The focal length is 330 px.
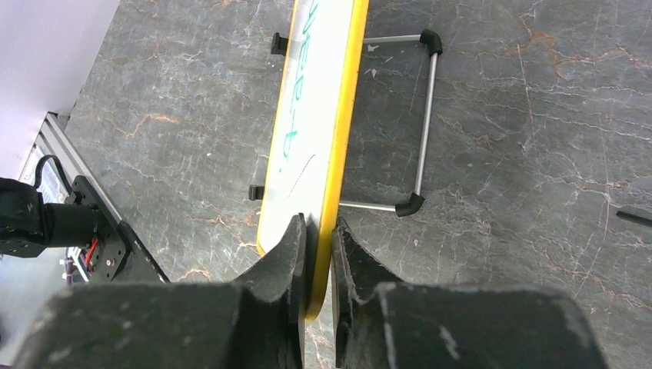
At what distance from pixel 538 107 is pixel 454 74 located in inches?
2.66

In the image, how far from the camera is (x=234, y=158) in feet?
1.256

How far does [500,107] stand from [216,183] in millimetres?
302

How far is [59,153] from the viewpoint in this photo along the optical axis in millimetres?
602

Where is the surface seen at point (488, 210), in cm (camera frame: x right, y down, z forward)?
(12.3, 1.8, 24.7)

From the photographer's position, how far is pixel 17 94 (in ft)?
1.976

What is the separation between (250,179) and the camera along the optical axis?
1.204 ft

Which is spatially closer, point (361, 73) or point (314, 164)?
point (314, 164)

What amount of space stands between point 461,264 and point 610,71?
16.5cm

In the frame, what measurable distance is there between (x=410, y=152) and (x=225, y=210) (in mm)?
218

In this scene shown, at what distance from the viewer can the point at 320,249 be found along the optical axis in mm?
125

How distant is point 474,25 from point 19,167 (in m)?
0.847

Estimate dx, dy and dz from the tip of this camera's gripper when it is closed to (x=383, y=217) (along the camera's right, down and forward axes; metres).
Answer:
(0.052, 0.010, 0.137)

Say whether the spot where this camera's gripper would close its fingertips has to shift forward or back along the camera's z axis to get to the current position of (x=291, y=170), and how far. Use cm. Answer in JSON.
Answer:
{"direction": "forward", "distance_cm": 4.9}

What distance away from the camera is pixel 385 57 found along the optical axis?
0.997ft

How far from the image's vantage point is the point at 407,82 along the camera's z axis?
29.1cm

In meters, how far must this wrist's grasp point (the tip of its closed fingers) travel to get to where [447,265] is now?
0.151

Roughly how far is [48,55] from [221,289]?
2.593 ft

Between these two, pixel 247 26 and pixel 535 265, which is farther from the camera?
pixel 247 26

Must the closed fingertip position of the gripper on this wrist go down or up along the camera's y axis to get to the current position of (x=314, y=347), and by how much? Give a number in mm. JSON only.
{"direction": "down", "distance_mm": 132}

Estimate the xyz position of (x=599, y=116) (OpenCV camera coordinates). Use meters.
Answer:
(0.185, -0.046, 0.221)

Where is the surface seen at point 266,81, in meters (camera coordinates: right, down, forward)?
(-0.065, -0.117, 0.373)

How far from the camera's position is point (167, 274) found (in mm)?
416

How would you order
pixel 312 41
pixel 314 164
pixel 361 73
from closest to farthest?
1. pixel 314 164
2. pixel 312 41
3. pixel 361 73

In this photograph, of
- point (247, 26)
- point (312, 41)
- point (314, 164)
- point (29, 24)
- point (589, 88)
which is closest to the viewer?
point (314, 164)

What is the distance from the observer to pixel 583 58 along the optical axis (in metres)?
0.229

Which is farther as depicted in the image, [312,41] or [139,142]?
[139,142]
